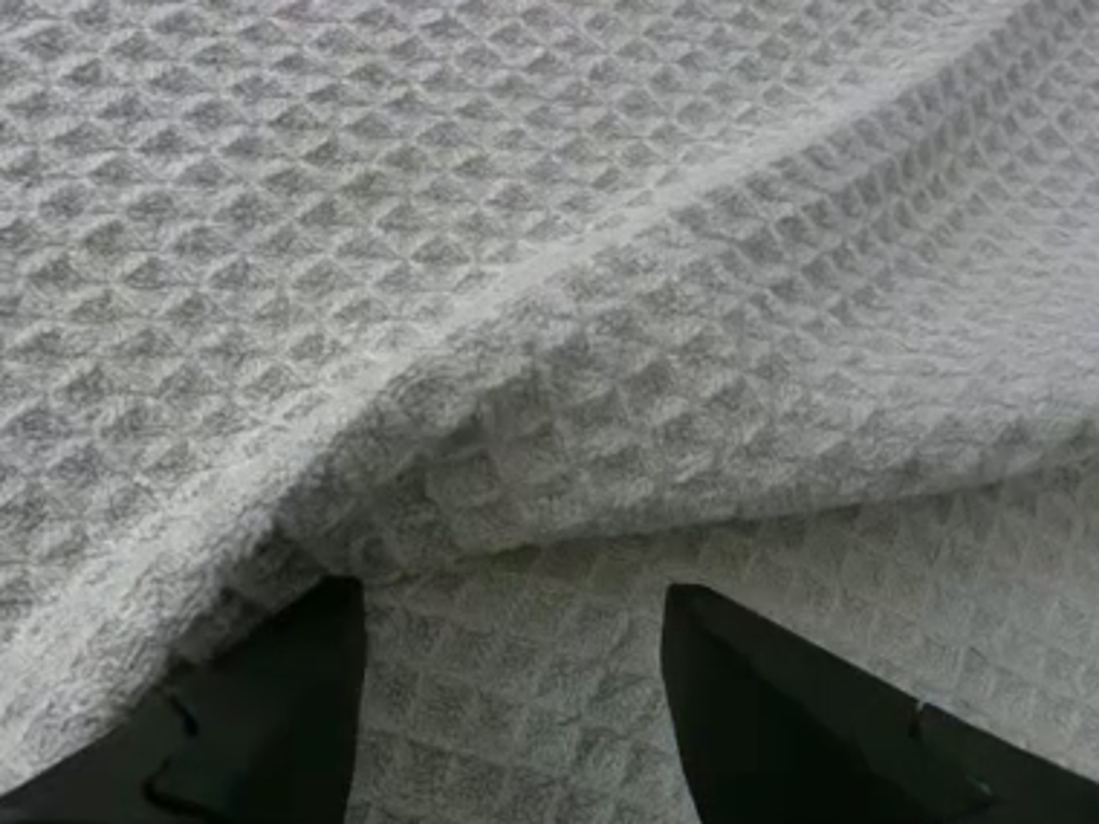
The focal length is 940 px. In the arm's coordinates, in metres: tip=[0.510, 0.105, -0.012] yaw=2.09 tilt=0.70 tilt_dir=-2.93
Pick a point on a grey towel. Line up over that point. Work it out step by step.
Grey towel: pixel (377, 258)
Going straight down, the gripper lands at: (506, 640)
Error right in the picture: about -0.018 m
Error up in the picture: about 0.048 m
Picture right, in the arm's axes = (cos(yaw), sin(yaw)) = (cos(2.09), sin(2.09)) = (-0.496, 0.868)
Picture up, in the arm's axes = (-sin(yaw), cos(yaw)) = (-0.868, -0.496)
Move = error right * picture right + error up * picture up = -0.018 * (-0.496, 0.868) + 0.048 * (-0.868, -0.496) = (-0.033, -0.039) m
New position = tip + move = (0.510, 0.105) + (-0.033, -0.039) = (0.477, 0.066) m
Distance to move = sqrt((-0.033)^2 + (-0.039)^2) = 0.051 m
Lined up before moving (within 0.02 m)? 0.051 >= 0.02, so no
